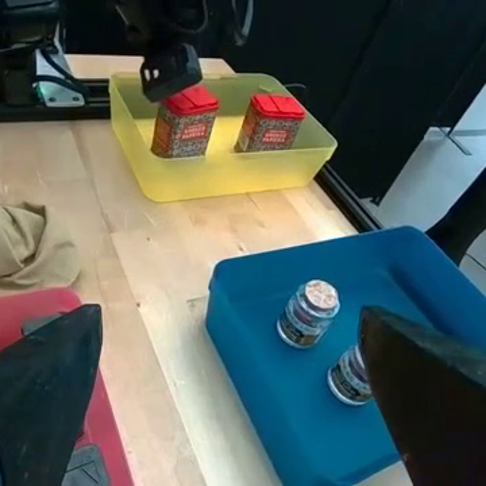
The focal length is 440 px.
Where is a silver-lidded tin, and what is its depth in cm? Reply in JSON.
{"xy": [311, 311], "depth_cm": 37.1}
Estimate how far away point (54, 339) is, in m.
0.08
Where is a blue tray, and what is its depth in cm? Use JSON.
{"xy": [385, 267], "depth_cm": 48.8}
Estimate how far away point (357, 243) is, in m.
0.44
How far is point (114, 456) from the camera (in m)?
0.26
